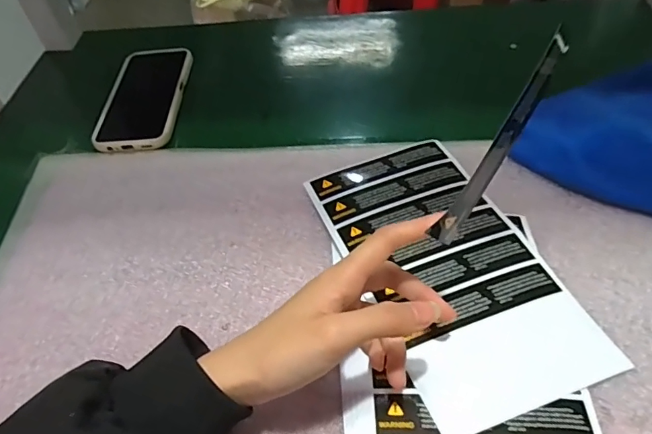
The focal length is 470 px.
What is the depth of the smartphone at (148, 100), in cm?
53.5
